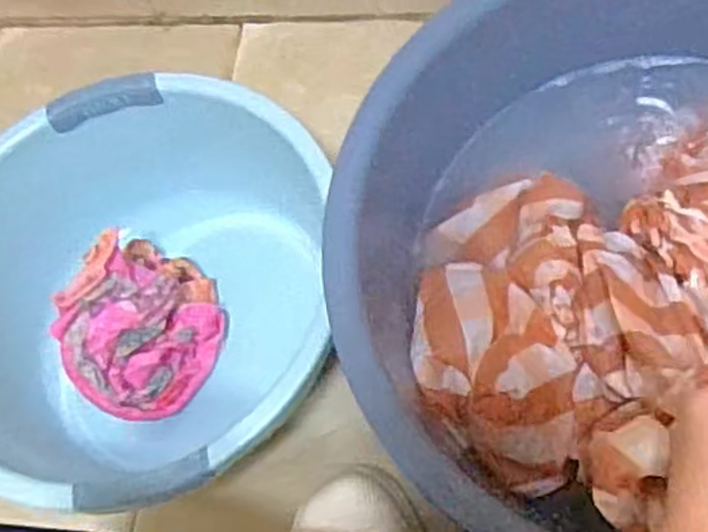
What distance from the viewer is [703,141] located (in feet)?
2.218

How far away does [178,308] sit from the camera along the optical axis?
0.756 meters

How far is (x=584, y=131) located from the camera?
2.482ft

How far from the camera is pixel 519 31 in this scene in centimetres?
72.6

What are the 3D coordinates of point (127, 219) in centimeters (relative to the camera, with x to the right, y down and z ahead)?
(-21.3, -4.4, 81.8)

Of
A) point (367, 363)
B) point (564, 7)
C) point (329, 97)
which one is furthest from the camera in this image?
point (329, 97)

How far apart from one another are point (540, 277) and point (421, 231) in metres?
0.116

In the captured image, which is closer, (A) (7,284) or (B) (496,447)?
(B) (496,447)

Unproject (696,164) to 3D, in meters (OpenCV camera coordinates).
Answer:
(0.284, -0.084, 0.666)

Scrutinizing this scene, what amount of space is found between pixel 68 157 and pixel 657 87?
532mm

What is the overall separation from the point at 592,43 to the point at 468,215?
0.192 metres

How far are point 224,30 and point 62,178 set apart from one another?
298 mm

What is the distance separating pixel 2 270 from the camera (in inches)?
29.60

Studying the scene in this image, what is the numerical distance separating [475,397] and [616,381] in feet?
0.343

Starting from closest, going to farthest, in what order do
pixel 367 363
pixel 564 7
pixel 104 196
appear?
1. pixel 367 363
2. pixel 564 7
3. pixel 104 196

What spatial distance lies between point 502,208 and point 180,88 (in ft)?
0.983

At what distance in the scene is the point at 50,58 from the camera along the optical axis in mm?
990

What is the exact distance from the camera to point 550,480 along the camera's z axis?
23.56 inches

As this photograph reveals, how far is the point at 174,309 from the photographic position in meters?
0.744

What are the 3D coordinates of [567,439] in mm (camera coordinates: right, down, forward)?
(157, 128, 605)

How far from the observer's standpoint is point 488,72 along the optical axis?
73.9 cm

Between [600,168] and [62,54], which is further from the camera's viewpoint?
[62,54]
